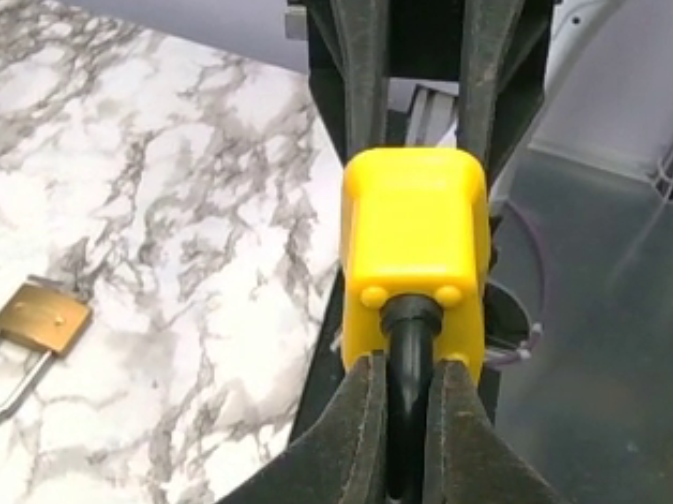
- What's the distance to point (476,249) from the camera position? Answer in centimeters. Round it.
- 16 centimeters
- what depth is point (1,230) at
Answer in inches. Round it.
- 28 inches
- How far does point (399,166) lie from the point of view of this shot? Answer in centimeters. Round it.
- 16 centimeters
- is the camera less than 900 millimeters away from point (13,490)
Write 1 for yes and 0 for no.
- 1
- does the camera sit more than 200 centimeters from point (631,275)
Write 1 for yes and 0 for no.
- 0
